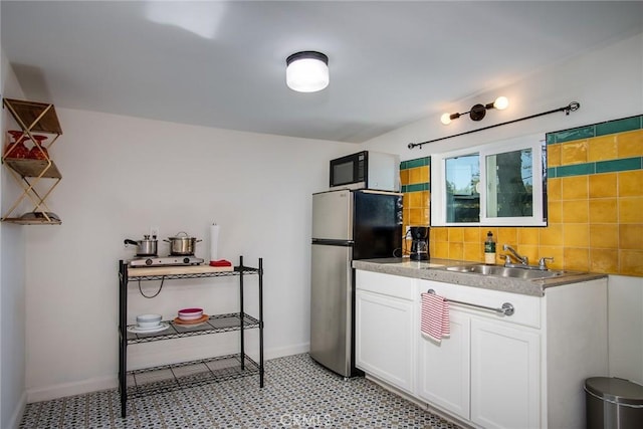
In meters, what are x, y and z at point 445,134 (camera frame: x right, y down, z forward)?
(1.01, -0.65, 3.16)

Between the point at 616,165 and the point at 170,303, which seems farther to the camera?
the point at 170,303

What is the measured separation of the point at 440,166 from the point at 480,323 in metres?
1.54

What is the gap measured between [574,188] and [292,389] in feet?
7.76

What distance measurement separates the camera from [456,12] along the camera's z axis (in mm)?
1721

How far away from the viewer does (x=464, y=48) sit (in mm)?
2070

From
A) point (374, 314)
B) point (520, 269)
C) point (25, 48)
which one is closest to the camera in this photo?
point (25, 48)

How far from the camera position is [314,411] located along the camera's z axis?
8.53 feet

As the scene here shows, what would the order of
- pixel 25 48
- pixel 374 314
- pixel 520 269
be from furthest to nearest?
pixel 374 314
pixel 520 269
pixel 25 48

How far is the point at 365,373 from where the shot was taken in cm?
317

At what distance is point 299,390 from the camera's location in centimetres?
296

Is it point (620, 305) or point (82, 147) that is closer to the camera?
point (620, 305)

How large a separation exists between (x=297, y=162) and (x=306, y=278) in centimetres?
119

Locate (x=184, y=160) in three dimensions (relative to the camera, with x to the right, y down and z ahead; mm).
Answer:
(-1192, -471, 3383)

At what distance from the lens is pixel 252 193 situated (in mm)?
3691

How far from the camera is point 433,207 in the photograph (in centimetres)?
329

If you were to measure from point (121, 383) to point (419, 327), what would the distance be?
202 centimetres

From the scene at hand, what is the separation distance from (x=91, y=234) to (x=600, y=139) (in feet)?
11.5

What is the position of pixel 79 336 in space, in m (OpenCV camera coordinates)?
(-1.84, 0.92, 2.96)

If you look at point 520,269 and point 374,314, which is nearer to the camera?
point 520,269

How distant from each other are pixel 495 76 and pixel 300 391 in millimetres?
2591

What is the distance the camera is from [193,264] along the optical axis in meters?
3.04

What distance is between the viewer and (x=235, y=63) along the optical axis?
222 cm
